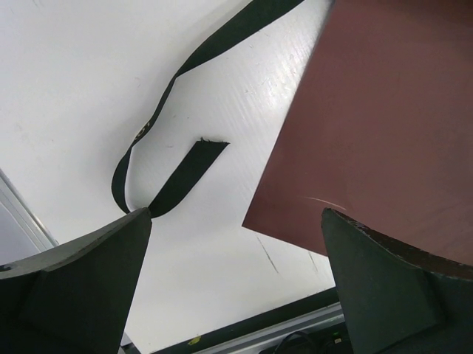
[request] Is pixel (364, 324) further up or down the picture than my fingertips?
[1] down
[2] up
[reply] [1] down
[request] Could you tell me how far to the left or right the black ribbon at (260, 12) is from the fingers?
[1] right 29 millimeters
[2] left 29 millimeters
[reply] [1] right 29 millimeters
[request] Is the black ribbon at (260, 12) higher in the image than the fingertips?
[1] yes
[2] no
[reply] [1] yes
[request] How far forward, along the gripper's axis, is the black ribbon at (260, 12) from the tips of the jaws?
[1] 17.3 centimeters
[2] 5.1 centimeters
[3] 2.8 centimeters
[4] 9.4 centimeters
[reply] [1] 17.3 centimeters
